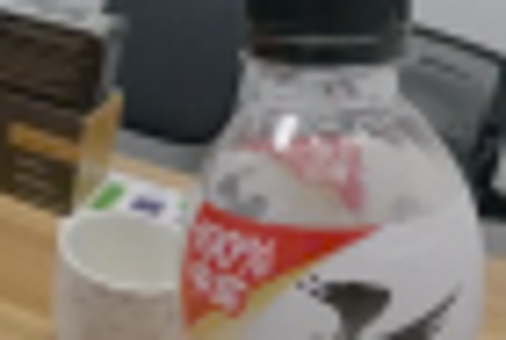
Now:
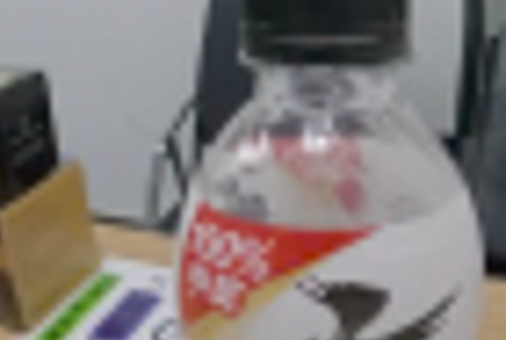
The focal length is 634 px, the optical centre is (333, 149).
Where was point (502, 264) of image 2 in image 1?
hidden
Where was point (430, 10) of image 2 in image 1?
hidden
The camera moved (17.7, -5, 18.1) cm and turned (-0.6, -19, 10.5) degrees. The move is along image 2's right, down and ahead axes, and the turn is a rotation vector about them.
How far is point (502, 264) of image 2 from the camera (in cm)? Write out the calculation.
Same point in image 1: hidden, so can't triangulate
Estimated depth ≈ 100.6 cm
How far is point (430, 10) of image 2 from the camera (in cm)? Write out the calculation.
Same point in image 1: hidden, so can't triangulate
Estimated depth ≈ 149.6 cm
